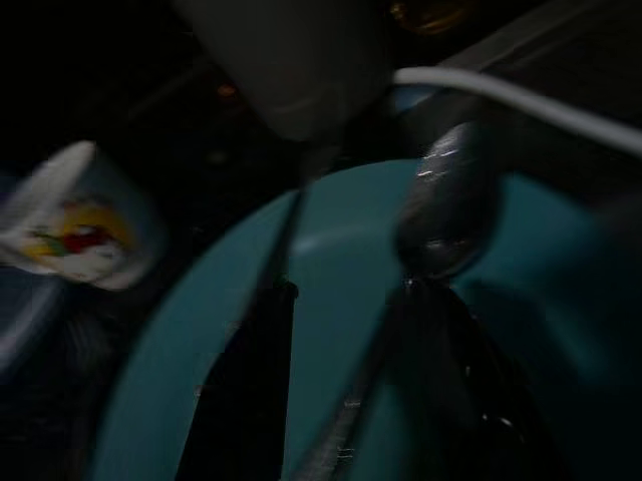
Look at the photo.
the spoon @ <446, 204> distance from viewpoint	6 inches
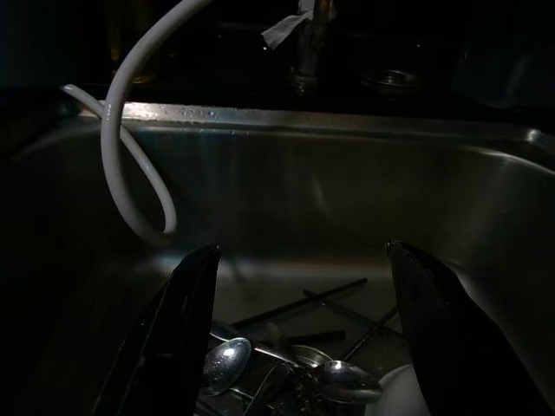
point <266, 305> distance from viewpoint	17 inches
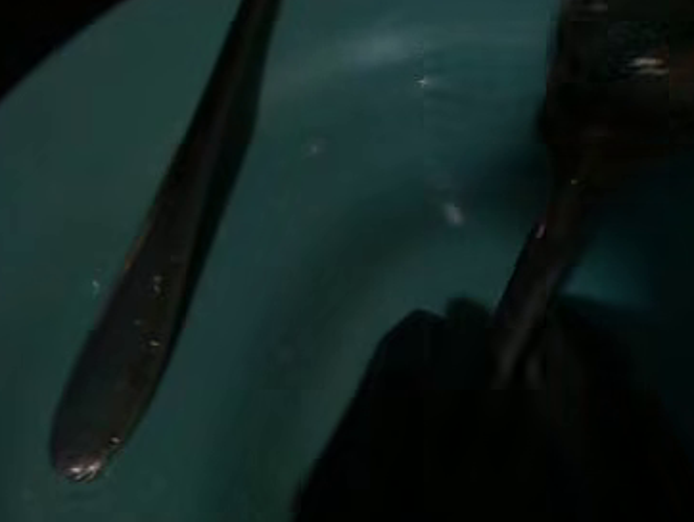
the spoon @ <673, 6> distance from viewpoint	4 inches
